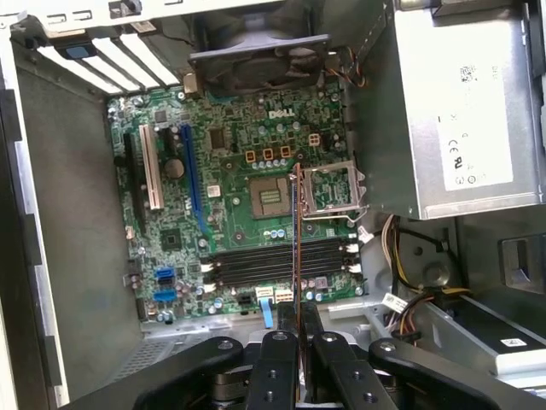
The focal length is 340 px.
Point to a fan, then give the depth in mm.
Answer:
[260,60], 235 mm

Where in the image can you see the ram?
(294, 230)

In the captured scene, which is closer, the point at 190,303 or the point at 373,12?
the point at 373,12

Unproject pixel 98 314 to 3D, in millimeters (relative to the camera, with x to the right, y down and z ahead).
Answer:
(-155, 94, 296)

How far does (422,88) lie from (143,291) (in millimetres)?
323

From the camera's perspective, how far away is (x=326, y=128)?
1.143 ft

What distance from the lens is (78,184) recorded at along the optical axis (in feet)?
0.963

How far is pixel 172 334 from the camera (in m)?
0.373

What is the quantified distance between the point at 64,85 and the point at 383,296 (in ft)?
1.221

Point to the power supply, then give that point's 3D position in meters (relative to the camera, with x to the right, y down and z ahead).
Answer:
(456, 111), at (0.113, -0.060, 0.206)

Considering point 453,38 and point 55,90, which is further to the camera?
point 55,90

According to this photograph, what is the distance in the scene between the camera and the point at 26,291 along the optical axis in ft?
0.667

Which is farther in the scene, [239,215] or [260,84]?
[239,215]

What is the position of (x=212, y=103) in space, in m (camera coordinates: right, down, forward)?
(-0.064, -0.109, 0.351)

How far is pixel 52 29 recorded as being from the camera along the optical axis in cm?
19.4

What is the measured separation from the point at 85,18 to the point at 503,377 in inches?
13.21

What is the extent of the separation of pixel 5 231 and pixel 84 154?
12.8 centimetres

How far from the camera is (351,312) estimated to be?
0.362 m

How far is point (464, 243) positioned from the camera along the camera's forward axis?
0.348 m

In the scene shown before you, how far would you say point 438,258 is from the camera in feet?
1.191
